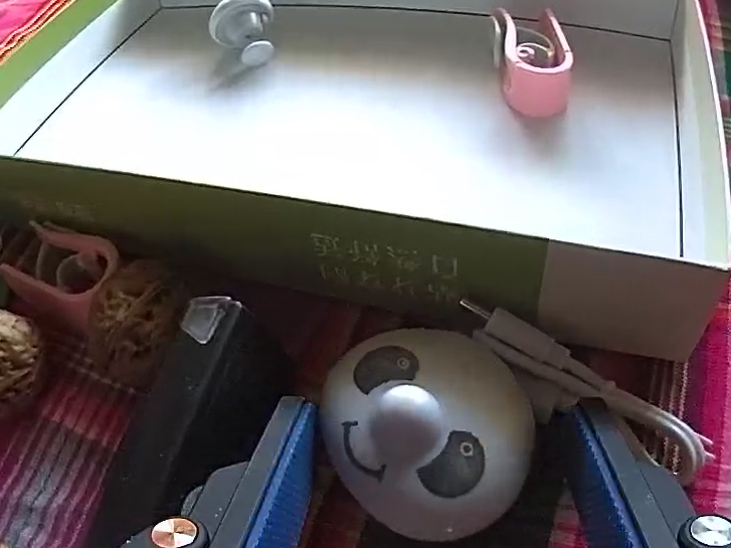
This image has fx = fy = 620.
Q: The box at pixel column 370, row 166 doesn't move. Which direction in the frame, up or down, does the white round toy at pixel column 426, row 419 have to travel to reach it?
A: up
Q: When the box at pixel column 370, row 166 is moved to the pink clip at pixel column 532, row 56, does it go right or left in the photo?
A: right
Q: is the pink clip down or up from the box at pixel column 370, row 166 in the frame
A: up
Q: When the white round toy is the comparison point, does the box at pixel column 370, row 166 sit closer to the camera or farther from it?
A: farther
Q: Relative to the camera, is the pink clip closer or farther than the white round toy?
A: farther
Q: Does the white round toy have a width smaller than 0.02 meters? Yes or no?
A: no
